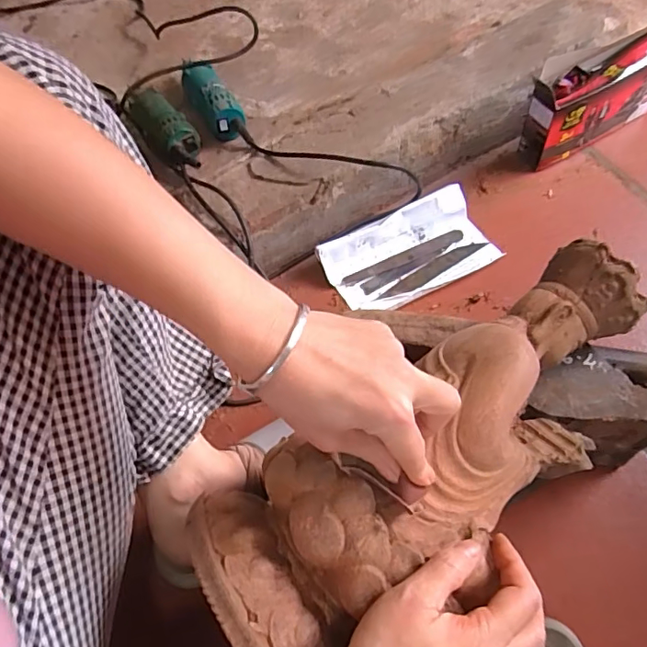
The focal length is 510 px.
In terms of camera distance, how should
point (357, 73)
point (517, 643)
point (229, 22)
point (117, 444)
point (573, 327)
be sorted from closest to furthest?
point (517, 643) < point (117, 444) < point (573, 327) < point (357, 73) < point (229, 22)

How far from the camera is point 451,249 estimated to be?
27.75 inches

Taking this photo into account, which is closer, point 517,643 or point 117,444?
point 517,643

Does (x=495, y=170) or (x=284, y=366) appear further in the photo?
(x=495, y=170)

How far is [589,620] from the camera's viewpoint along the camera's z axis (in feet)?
1.499

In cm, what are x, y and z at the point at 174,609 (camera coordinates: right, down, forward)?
(-15.0, 28.9, 51.2)

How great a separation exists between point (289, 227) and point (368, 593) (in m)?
0.485

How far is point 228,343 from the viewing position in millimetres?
267

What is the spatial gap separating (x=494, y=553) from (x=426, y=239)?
0.475m

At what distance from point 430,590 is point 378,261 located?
485mm

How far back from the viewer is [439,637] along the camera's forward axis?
10.49 inches

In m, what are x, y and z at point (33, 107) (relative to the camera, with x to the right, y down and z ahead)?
(-0.136, -0.101, 0.249)

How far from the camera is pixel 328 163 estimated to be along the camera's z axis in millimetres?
662

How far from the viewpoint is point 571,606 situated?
18.37 inches

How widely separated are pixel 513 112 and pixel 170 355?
0.633 m

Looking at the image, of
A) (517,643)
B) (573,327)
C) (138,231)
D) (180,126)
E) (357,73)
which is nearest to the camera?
(138,231)

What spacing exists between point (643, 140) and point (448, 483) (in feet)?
2.364

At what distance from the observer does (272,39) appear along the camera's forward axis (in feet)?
3.089

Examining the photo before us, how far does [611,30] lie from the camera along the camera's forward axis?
79.1 centimetres

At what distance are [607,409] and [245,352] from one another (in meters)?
0.335

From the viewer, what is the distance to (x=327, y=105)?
76.9cm

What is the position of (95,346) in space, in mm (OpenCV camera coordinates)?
(-152, 15, 347)

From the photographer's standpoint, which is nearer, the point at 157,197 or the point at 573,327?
the point at 157,197
